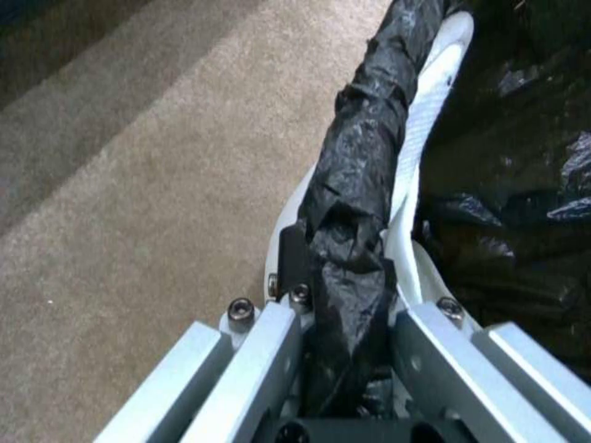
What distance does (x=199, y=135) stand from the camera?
0.460m

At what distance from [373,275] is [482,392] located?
0.121ft

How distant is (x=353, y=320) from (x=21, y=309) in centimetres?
42.5

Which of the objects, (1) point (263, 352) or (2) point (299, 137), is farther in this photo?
(2) point (299, 137)

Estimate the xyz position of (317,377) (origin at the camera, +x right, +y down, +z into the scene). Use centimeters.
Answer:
(0.7, 3.5, 8.8)

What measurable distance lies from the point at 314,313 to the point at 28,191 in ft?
1.505

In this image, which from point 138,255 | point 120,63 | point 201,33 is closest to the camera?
point 138,255

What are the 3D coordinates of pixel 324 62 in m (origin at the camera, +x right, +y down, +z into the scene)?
(0.056, -0.223, 0.563)

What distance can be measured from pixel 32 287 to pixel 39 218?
6.7 cm

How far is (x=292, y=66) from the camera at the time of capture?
0.543 metres

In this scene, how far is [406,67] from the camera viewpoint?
0.440 feet

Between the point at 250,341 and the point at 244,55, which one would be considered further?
the point at 244,55

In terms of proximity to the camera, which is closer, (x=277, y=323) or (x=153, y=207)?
(x=277, y=323)

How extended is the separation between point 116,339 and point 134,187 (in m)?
0.153

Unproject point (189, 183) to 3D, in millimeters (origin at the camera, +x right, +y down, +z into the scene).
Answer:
(-151, -40, 434)

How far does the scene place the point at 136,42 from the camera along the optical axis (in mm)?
488

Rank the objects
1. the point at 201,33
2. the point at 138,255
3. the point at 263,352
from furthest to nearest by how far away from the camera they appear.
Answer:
the point at 201,33, the point at 138,255, the point at 263,352

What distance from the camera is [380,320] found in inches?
3.50

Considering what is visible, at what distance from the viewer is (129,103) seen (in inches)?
17.79

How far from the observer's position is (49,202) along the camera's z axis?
386 mm

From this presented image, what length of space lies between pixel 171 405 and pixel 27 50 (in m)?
0.572

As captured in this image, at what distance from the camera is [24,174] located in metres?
0.390

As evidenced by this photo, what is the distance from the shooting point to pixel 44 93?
0.429 m
